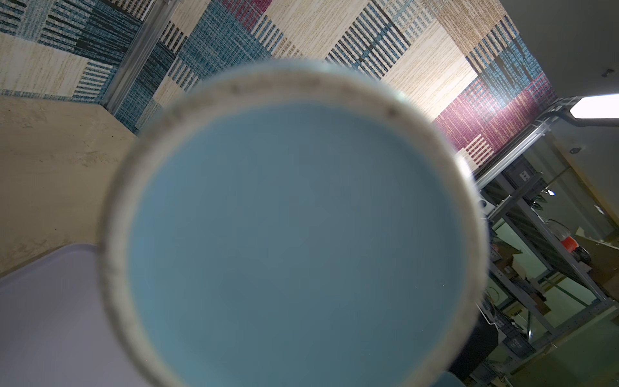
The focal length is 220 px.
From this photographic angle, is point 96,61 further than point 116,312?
Yes

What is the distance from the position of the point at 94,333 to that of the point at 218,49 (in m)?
0.659

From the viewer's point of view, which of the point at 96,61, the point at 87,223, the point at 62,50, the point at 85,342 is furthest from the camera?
the point at 96,61

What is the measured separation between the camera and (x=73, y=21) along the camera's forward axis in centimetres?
46.8

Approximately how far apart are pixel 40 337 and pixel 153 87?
25.09 inches

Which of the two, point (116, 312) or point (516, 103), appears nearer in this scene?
point (116, 312)

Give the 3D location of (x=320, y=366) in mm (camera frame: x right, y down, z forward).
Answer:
(7, 47, 60)

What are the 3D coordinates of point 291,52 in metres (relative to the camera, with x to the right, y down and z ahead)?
(-0.016, -0.363, 0.626)

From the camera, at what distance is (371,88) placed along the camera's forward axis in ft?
0.174

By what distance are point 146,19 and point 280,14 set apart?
0.377m

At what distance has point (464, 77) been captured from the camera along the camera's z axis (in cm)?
61.9

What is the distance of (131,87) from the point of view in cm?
67.5

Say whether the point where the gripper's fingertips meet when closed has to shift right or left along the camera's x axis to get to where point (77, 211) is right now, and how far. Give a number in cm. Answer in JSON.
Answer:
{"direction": "left", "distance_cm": 37.7}

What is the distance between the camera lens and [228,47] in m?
0.633

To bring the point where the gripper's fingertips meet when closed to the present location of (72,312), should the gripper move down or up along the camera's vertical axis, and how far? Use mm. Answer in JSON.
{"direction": "down", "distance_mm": 100}

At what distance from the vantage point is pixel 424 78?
624 millimetres

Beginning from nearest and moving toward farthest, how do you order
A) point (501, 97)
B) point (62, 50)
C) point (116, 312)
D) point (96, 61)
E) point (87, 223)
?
point (116, 312)
point (87, 223)
point (62, 50)
point (96, 61)
point (501, 97)

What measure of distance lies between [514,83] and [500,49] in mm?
101

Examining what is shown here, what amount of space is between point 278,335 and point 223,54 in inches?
28.65

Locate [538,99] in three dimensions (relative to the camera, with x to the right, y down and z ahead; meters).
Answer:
(0.703, -0.238, 0.629)

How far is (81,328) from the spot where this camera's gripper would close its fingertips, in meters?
0.346

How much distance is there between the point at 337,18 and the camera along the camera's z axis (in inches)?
23.41

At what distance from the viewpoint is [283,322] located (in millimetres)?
79

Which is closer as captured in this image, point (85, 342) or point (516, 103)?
point (85, 342)

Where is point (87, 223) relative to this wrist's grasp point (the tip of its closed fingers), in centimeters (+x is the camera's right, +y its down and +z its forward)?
(-35.8, 0.8, 27.8)

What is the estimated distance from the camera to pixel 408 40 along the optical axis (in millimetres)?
598

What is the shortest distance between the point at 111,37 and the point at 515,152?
1167 millimetres
